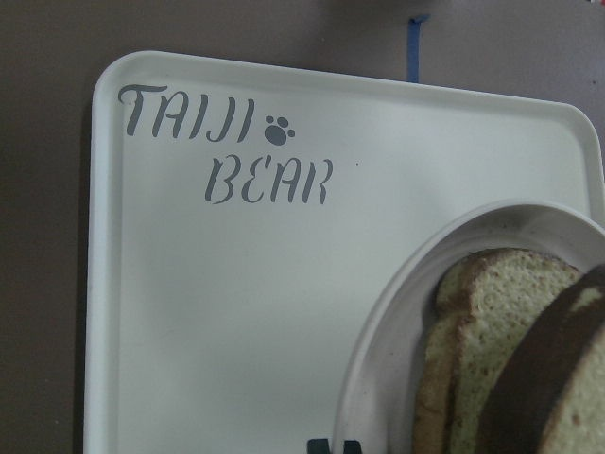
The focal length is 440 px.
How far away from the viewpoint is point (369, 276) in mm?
293

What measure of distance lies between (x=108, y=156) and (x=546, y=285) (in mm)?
234

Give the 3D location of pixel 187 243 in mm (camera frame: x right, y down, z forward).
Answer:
(-68, 8, 260)

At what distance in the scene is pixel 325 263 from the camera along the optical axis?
0.285m

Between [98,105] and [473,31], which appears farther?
[473,31]

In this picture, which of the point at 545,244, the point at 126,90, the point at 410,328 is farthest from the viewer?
the point at 126,90

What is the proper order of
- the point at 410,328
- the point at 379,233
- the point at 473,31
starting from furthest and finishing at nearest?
the point at 473,31 → the point at 379,233 → the point at 410,328

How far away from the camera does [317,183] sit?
29.0 cm

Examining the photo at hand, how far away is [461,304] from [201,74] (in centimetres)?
20.3

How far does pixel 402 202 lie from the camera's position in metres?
0.309

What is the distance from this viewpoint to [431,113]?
0.325 metres

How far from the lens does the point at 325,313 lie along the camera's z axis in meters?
0.280

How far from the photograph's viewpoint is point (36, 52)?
0.248 metres

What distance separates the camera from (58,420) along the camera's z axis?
0.230m

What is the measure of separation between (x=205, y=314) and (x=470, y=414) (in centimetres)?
15.5

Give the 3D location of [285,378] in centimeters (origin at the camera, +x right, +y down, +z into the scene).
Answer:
(-1.0, 9.1, 26.7)

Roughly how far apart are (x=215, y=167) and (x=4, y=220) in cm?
11.6

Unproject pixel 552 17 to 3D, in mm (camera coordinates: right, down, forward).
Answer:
(217, -184, 379)

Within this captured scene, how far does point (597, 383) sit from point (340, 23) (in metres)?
0.270

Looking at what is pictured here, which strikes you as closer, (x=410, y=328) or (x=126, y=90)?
(x=410, y=328)

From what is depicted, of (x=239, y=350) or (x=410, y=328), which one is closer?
(x=410, y=328)

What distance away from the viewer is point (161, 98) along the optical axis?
0.265 metres

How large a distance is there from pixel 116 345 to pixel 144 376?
0.075 ft
